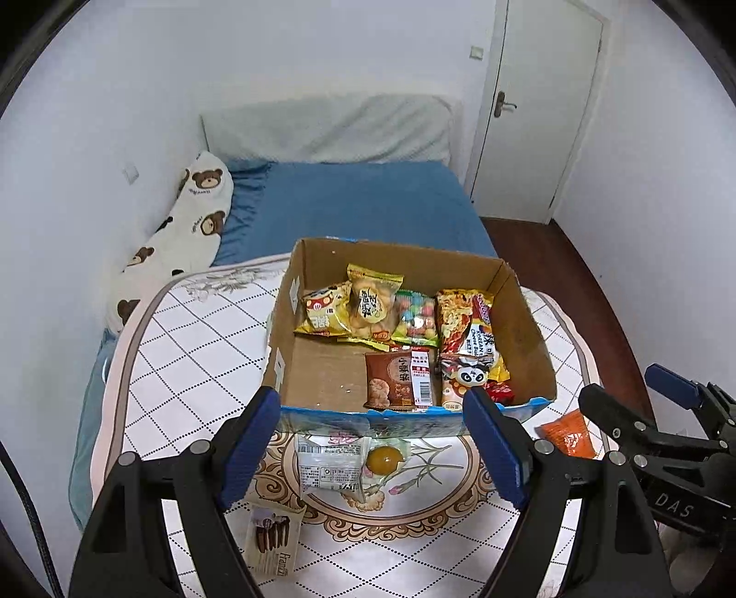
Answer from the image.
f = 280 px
**Question:** distance from camera to the yellow sweet at column 384, row 461? Tell me briefly.
**Answer:** It's 12.0 inches away.

**Question:** Estimate depth: the bear-print pillow at column 185, row 221. Tell me briefly.
**Answer:** The depth is 40.2 inches.

**Question:** Between the blue sheet at column 359, row 201 and the table at column 185, row 349, what's closest to the camera? Tell me briefly.
**Answer:** The closer one is the table.

**Question:** Find the depth of the door at column 537, row 100. Tell me briefly.
**Answer:** Looks like 46.6 inches.

**Question:** Would you say the open cardboard box at column 318, row 382 sits under 6 inches away from the camera?
**Answer:** No.

**Question:** Tell me the distance from the camera to the orange packet at column 570, row 433. Tell me briefly.
**Answer:** Roughly 12.1 inches.

**Question:** The yellow sweet at column 384, row 461 from the open cardboard box at column 318, row 382, distance? Tell me briefly.
**Answer:** My estimate is 5.4 inches.

